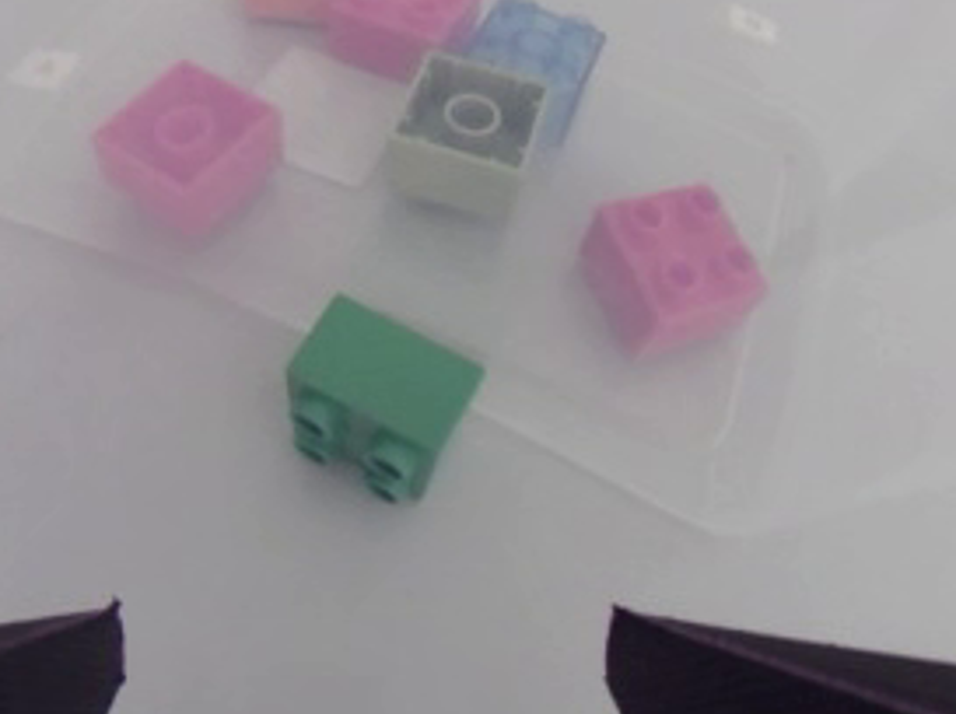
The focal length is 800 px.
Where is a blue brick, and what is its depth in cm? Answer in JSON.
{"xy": [537, 50], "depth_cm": 18.6}
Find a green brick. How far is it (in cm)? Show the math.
Position in the image: (379, 393)
Edges: (290, 358), (449, 440)
Size in pixels = √((449 − 290)² + (440 − 358)²) = 179 px
True size ≈ 3.2 cm
Distance = focal length × true size ÷ size in pixels = 800 × 3.2 ÷ 179 = 14.3 cm
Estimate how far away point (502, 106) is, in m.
0.176
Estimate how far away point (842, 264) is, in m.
0.195
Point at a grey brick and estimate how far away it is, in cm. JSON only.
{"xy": [463, 131], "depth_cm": 17.4}
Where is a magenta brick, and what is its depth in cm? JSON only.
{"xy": [407, 8], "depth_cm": 19.0}
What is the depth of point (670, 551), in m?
0.164
